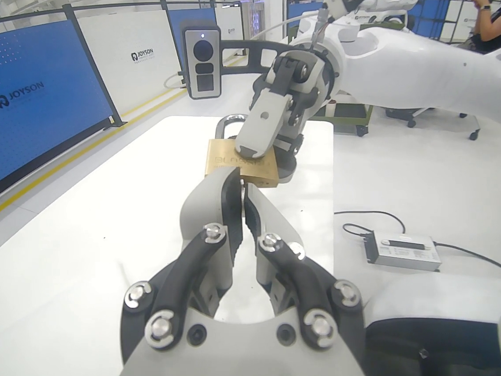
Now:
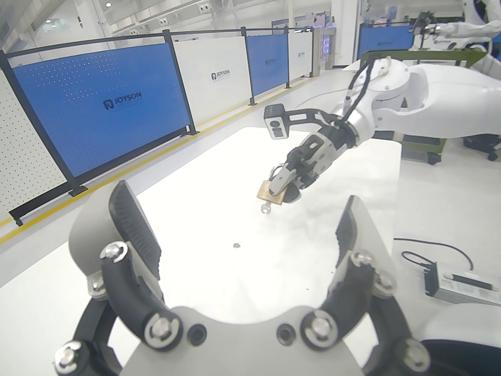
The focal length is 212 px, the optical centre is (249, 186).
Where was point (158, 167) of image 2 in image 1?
[79, 169]
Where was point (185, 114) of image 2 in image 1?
[104, 102]
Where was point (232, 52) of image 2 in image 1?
[153, 28]
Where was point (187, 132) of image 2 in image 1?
[111, 123]
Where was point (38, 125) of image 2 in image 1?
out of view
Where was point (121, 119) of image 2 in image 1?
[21, 117]
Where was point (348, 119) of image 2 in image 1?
moved
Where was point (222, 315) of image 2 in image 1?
out of view
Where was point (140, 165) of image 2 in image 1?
[57, 170]
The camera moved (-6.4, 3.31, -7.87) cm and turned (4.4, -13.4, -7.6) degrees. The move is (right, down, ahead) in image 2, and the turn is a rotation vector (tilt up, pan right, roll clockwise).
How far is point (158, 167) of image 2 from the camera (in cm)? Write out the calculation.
Match in image 1: (79, 169)
Lens distortion: too large to triangulate
Depth by eye ≈ 206.8 cm
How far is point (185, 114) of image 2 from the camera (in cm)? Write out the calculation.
Match in image 1: (104, 102)
Lens distortion: small
Corrected for the turn = (104, 102) rotated by (-4.4, 13.4, 7.6) degrees = (180, 116)
Parallax in x = 180 − 185 = -5 px, too small to triangulate
Depth by eye ≈ 256.4 cm
